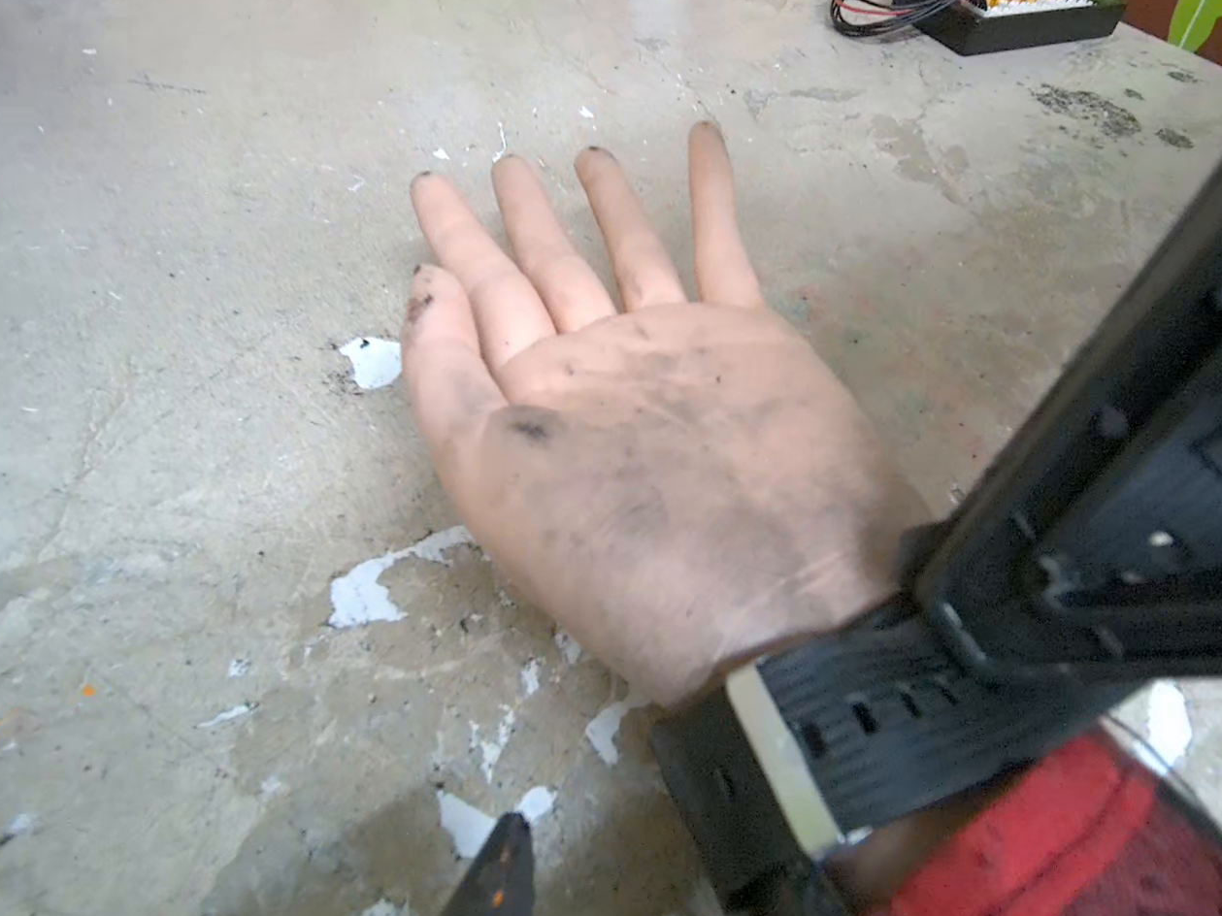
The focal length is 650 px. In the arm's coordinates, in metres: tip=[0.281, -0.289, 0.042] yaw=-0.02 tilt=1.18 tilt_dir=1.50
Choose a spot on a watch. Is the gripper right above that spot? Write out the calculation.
Watch: pixel (861, 718)
Going straight down, the gripper lands at: (631, 898)
Offset right in the image ≈ 0.025 m
Offset up in the image ≈ 0.010 m
Image right, in the arm's axes = (cos(yaw), sin(yaw)) = (cos(-0.02), sin(-0.02)) = (1.000, -0.020)
Image up, in the arm's axes = (-sin(yaw), cos(yaw)) = (0.020, 1.000)
Move = offset right * image right + offset up * image up = 0.025 * (1.000, -0.020) + 0.010 * (0.020, 1.000) = (0.025, 0.009) m
Goal = tip + move = (0.281, -0.289) + (0.025, 0.009) = (0.306, -0.280) m
Length of the move = sqrt(0.025^2 + 0.009^2) = 0.027 m
Lined up (within 0.02 m)? 0.027 >= 0.02, so no
